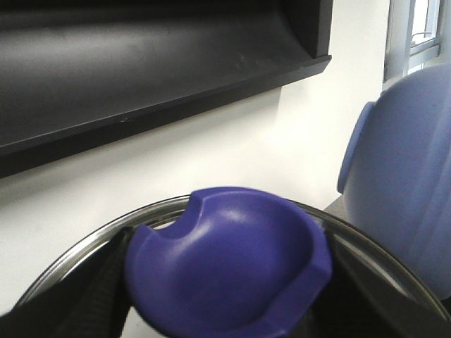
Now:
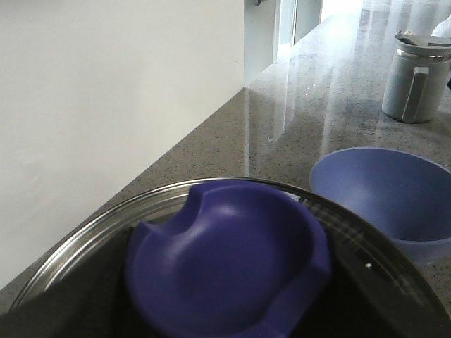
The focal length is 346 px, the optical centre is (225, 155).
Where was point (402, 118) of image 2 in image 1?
out of view
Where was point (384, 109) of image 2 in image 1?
out of view
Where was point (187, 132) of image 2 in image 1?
[330, 202]
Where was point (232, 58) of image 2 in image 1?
hidden
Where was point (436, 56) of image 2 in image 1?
out of view
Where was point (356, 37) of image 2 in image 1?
out of view
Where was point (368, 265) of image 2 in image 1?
on the gripper
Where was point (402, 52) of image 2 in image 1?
out of view
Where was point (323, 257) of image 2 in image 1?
on the gripper
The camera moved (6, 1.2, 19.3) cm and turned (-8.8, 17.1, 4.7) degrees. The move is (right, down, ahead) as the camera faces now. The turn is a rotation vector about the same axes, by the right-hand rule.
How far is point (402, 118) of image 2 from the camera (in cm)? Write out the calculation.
In image 1: out of view, so can't triangulate
Estimated depth: about 58.8 cm
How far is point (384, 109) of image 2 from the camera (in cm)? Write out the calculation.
In image 1: out of view, so can't triangulate
Estimated depth: about 61.9 cm
